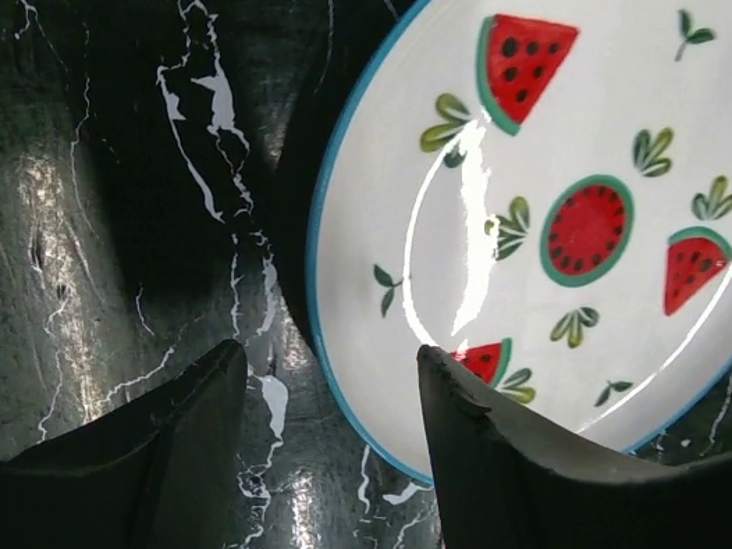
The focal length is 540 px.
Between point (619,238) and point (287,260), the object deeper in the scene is point (619,238).
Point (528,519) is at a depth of 3 inches.
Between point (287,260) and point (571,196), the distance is 4 inches.
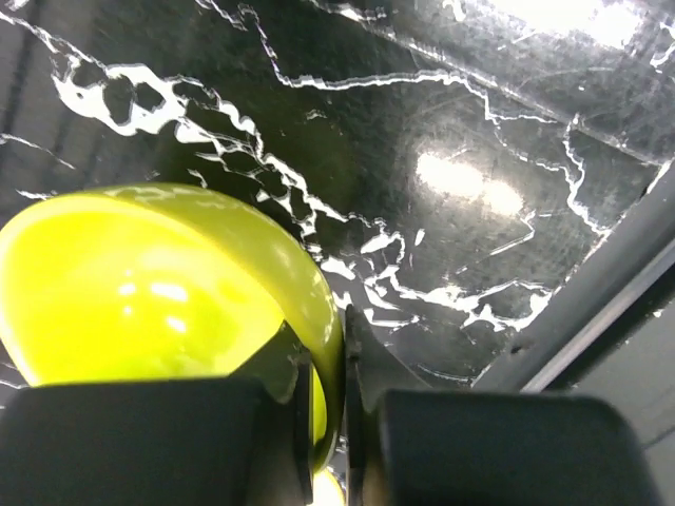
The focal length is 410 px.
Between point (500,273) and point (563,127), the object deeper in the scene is point (500,273).
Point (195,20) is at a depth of 5 inches.
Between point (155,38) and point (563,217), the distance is 6 inches.
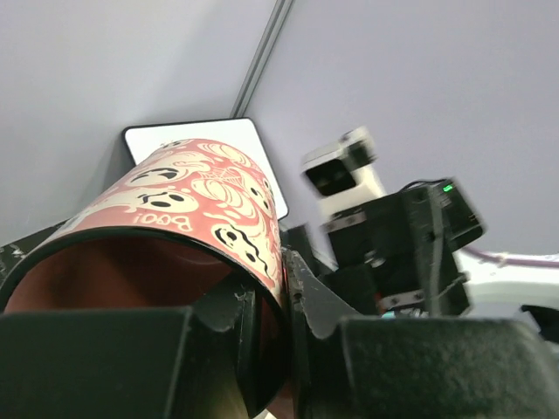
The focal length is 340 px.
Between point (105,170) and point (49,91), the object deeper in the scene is point (105,170).
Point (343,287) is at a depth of 12 inches.
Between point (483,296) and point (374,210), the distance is 9 inches.
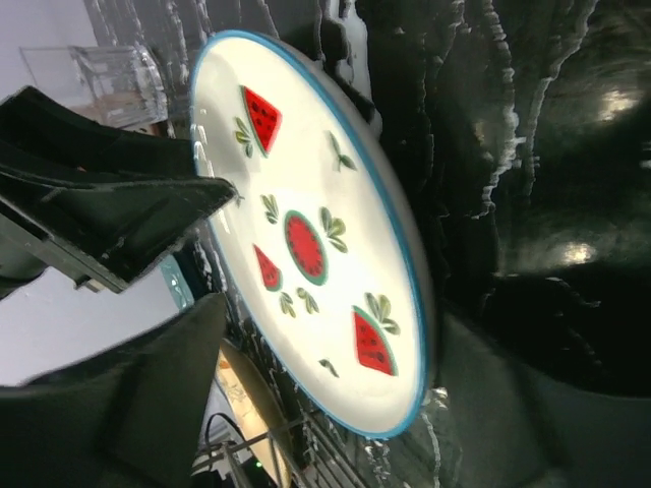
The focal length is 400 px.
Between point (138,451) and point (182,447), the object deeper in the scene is point (182,447).
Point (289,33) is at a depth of 6 inches.
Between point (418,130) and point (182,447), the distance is 4 inches.
